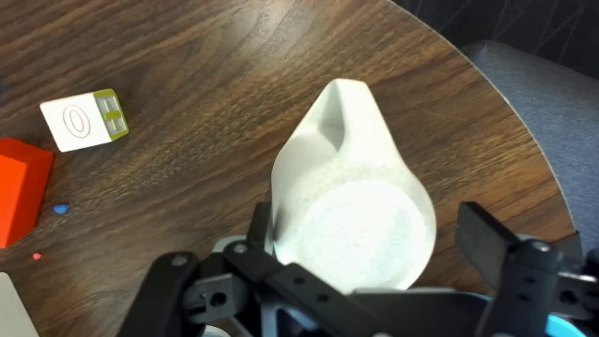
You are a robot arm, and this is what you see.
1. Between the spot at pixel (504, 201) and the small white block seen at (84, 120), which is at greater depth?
the spot at pixel (504, 201)
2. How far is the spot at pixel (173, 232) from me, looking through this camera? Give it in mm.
approx. 264mm
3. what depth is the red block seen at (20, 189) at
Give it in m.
approx. 0.214m
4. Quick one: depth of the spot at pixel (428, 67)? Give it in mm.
approx. 245mm
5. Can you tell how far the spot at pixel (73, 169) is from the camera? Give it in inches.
approx. 9.6in
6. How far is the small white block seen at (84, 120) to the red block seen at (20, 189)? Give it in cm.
approx. 6.2cm
